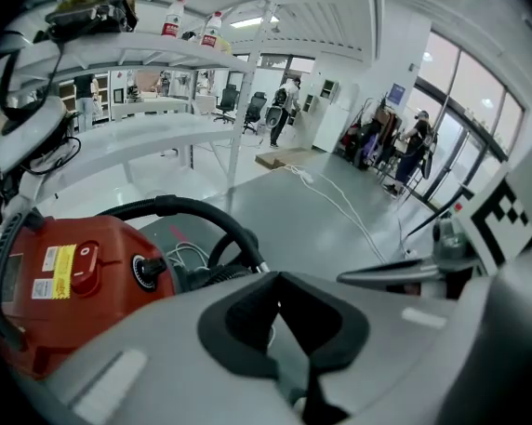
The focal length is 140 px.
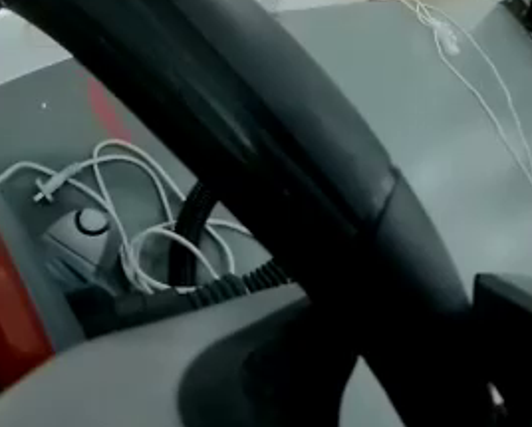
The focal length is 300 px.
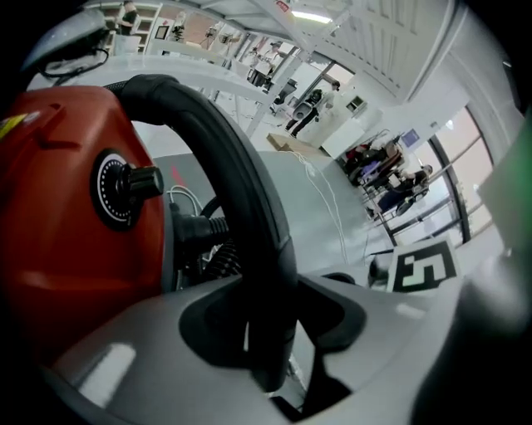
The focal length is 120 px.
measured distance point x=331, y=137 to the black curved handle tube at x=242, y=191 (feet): 11.5
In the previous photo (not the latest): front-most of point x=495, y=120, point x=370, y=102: point x=370, y=102
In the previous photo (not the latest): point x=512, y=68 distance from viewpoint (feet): 3.7
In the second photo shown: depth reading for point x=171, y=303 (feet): 0.7
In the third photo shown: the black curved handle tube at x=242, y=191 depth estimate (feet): 0.2
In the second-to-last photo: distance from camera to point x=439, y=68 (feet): 2.7
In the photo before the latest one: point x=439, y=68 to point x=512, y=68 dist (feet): 2.8
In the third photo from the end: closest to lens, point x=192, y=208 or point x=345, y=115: point x=192, y=208
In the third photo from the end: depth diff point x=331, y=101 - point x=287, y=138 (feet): -3.4
